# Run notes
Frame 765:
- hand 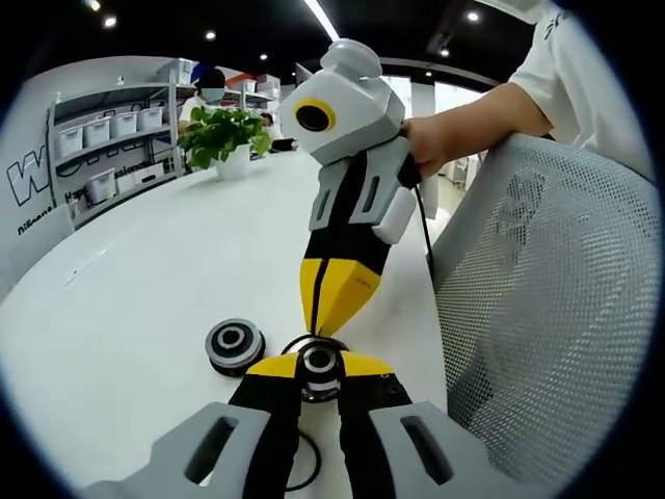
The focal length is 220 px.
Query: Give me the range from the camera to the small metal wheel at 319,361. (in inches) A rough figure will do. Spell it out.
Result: five inches
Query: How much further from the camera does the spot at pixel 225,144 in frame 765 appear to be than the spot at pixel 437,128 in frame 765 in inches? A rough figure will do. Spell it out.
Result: eighteen inches
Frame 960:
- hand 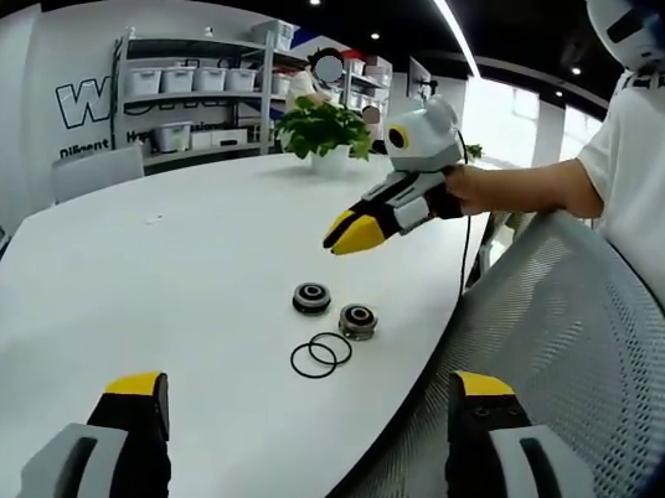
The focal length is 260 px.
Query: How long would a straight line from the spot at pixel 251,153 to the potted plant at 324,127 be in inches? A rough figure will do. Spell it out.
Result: eighty-eight inches
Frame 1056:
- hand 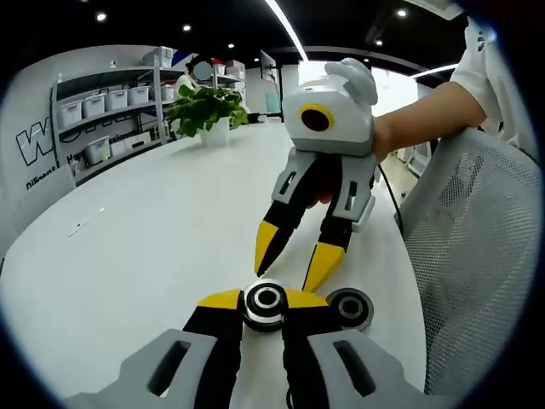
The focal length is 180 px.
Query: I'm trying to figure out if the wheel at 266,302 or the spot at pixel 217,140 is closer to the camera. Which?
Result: the wheel at 266,302
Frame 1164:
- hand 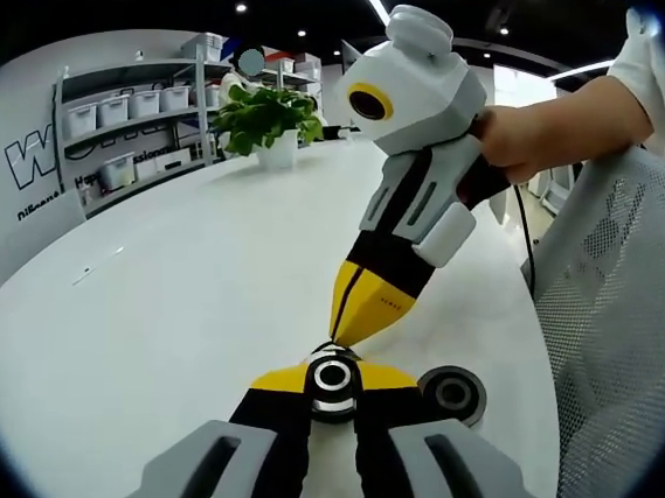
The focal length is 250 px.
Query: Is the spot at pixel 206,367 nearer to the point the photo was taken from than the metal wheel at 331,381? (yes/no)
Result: no
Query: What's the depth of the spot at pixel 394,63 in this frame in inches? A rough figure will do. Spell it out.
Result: four inches
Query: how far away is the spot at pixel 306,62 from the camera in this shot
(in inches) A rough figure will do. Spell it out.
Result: one hundred thirty-seven inches
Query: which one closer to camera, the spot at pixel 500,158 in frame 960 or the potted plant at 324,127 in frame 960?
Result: the potted plant at 324,127 in frame 960
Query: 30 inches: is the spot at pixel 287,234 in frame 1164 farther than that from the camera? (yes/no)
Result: no
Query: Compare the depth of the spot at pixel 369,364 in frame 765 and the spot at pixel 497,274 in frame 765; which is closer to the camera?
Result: the spot at pixel 369,364 in frame 765
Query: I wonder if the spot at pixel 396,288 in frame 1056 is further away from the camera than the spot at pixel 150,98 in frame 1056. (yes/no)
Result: no
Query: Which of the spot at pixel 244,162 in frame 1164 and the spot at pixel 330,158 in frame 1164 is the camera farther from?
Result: the spot at pixel 244,162 in frame 1164
